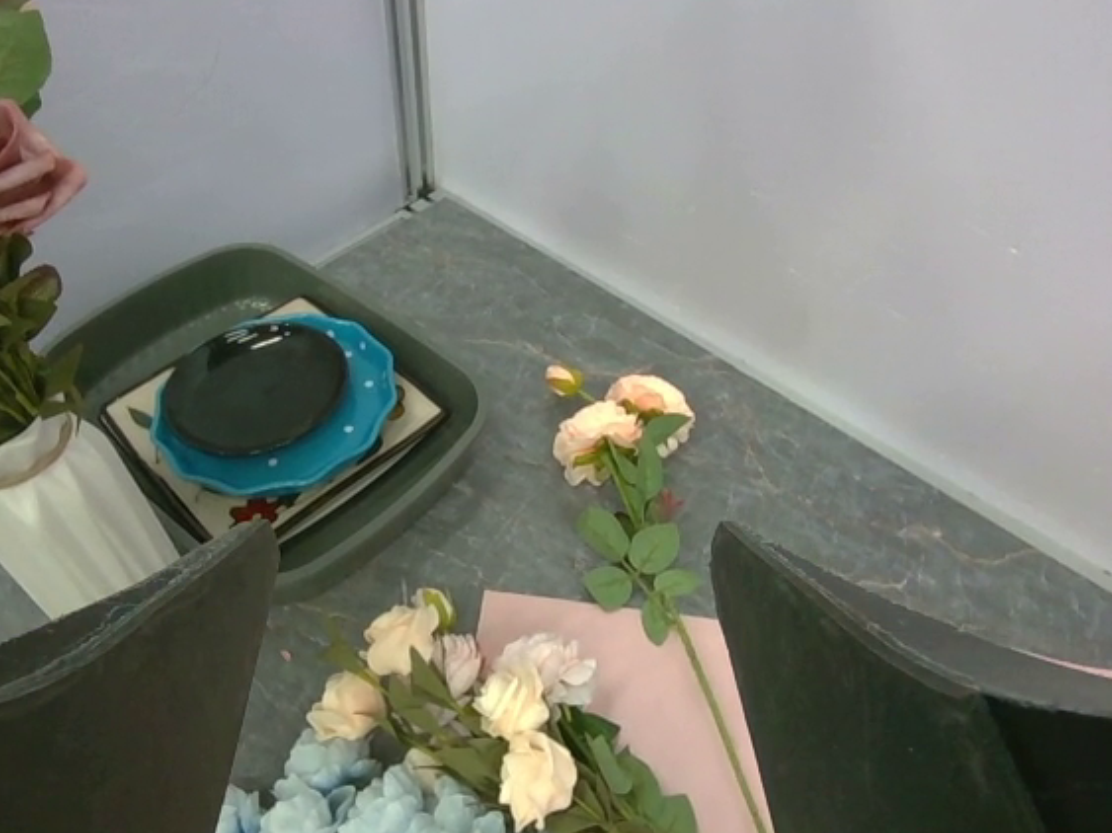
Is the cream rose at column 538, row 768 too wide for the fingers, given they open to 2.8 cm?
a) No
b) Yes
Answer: b
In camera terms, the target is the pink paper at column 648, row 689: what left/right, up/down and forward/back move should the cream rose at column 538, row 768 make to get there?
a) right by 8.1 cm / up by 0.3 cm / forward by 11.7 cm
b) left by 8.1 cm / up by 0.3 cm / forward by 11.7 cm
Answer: a
